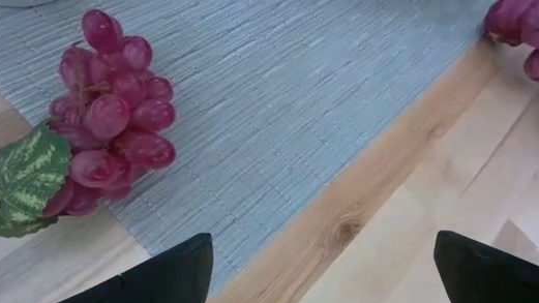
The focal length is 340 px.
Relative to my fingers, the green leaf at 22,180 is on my left.
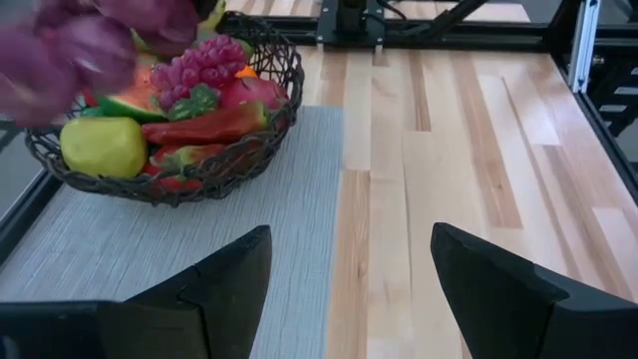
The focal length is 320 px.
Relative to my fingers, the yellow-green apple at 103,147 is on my left.
